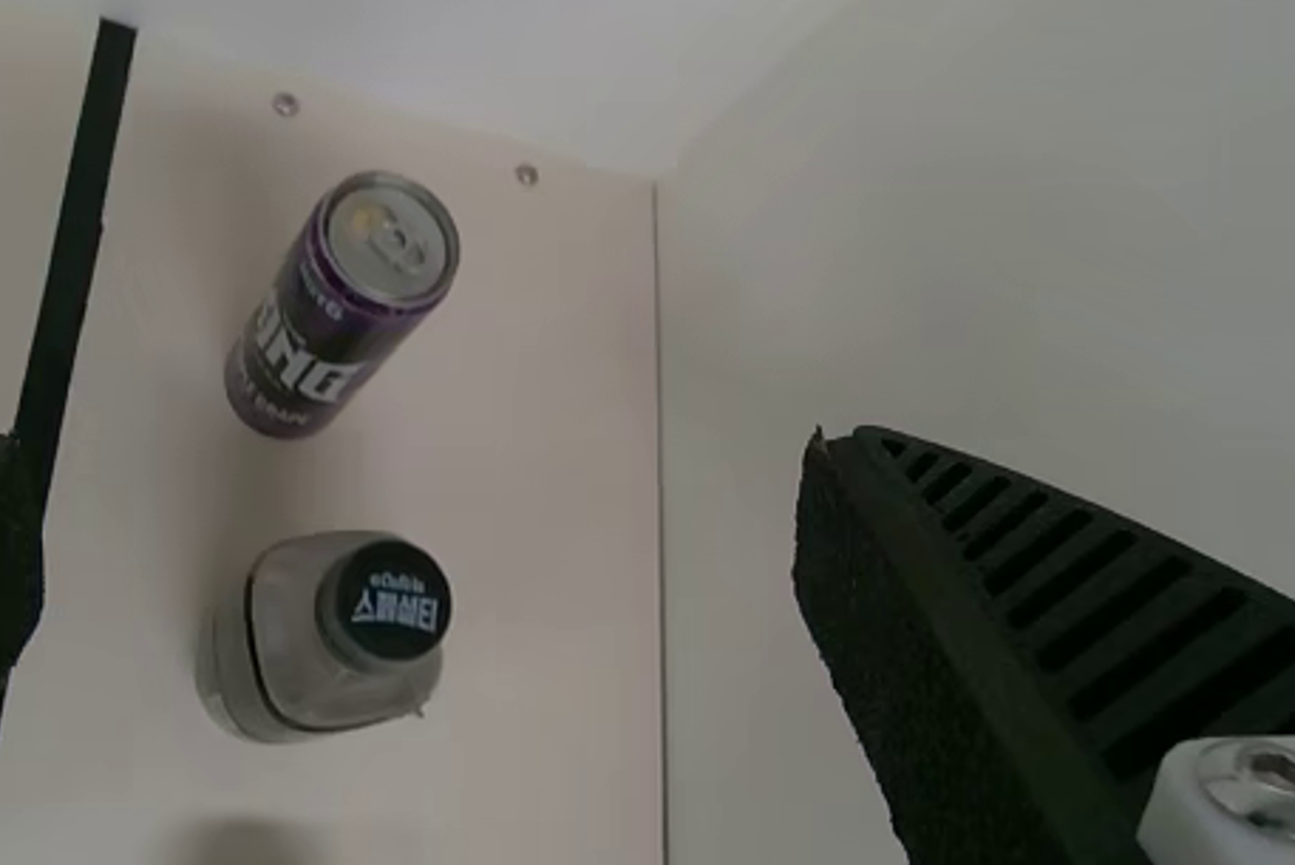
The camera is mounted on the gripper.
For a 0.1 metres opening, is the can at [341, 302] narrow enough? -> Yep
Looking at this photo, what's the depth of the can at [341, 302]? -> 39.8 centimetres or so.
